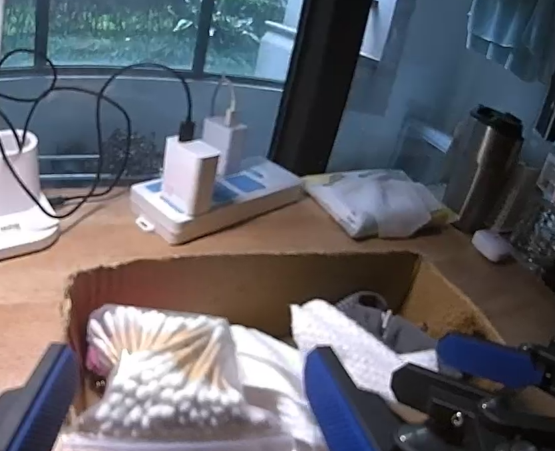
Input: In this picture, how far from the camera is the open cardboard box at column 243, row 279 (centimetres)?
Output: 25.1 centimetres
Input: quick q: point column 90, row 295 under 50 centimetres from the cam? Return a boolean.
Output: true
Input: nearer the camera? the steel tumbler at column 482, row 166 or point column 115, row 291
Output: point column 115, row 291
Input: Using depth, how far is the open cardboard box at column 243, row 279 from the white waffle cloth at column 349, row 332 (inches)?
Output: 2.9 inches
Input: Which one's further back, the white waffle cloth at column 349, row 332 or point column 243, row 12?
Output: point column 243, row 12
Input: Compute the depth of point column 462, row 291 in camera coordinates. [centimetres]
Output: 41.6 centimetres
